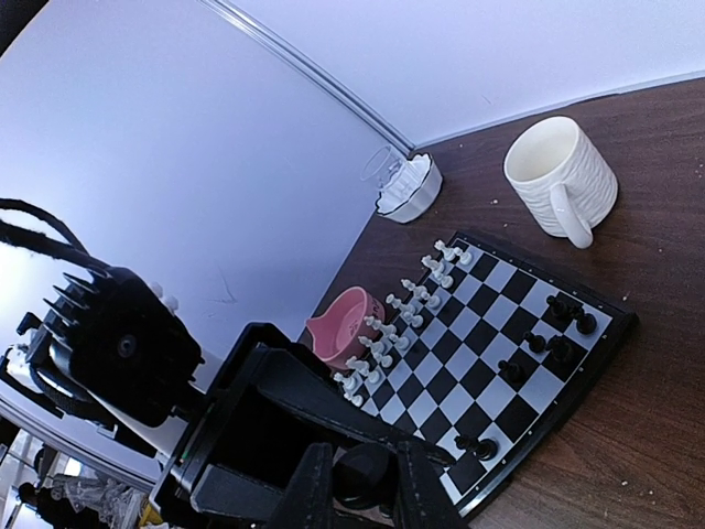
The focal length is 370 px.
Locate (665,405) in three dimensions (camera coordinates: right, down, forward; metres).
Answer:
(0.215, 0.100, 0.185)

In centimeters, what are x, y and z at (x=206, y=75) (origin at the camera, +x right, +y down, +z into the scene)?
(-32.5, -39.8, 68.9)

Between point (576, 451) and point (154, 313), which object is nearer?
point (154, 313)

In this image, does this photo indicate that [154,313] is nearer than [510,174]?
Yes

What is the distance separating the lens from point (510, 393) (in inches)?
11.33

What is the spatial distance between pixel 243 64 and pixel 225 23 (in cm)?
11.8

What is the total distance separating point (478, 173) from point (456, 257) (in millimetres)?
175

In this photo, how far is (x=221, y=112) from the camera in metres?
0.713

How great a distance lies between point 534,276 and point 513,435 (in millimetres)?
156

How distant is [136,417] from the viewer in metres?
0.096

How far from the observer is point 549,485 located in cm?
22.4

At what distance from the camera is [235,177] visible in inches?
28.97

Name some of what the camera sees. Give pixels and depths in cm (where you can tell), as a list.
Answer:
- white mug [557,176]: 29.3 cm
- pink bowl [345,321]: 61.0 cm
- board [618,321]: 24.0 cm
- glass dish [407,187]

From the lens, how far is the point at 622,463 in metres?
0.189

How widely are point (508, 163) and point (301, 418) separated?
0.327 meters

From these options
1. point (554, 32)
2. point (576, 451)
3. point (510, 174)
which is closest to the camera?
point (576, 451)

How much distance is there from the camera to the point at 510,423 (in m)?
0.270

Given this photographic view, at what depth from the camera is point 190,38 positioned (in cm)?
66.3
